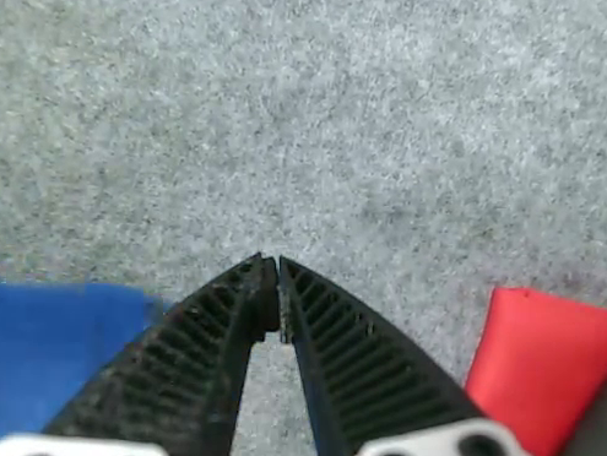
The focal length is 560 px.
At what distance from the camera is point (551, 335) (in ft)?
0.487

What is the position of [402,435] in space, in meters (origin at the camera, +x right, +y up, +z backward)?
(0.014, -0.030, -0.082)

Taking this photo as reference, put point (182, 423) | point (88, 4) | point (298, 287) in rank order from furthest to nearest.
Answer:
point (88, 4) > point (298, 287) > point (182, 423)

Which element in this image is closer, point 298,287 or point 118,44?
point 298,287

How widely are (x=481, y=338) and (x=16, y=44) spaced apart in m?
0.153

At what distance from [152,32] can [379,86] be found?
65 millimetres

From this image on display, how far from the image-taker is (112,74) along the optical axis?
15.5cm

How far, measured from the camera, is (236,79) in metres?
0.154

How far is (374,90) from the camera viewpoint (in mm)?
154

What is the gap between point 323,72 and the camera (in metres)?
0.153

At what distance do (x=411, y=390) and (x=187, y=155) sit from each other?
0.094 m

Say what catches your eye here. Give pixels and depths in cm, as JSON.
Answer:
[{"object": "red shirt", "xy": [541, 357], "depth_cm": 14.9}]

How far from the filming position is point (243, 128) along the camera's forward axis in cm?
15.6

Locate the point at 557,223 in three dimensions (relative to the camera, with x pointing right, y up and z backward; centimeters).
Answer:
(7.2, 0.1, -15.7)

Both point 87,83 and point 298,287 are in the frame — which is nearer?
point 298,287

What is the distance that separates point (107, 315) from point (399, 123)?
97 mm

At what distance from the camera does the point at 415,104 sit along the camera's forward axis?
0.505 ft

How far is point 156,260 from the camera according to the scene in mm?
161
